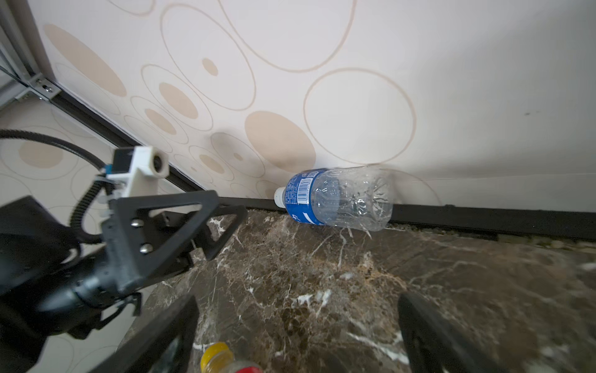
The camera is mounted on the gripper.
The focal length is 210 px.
Find the gripper-frame vertical offset from the pointing axis to the yellow-capped bottle at pixel (216, 355). (in centimetres) Roughly is fine. Return JSON. Positive means up. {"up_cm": -14}
Along the line the hand is pointing, how far ahead of the fingertips does the yellow-capped bottle at pixel (216, 355) lie? (in centimetres) Roughly is fine. Return JSON. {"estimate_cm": 5}
so is the yellow-capped bottle at pixel (216, 355) left of the tool tip or what
Return JSON. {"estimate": true}
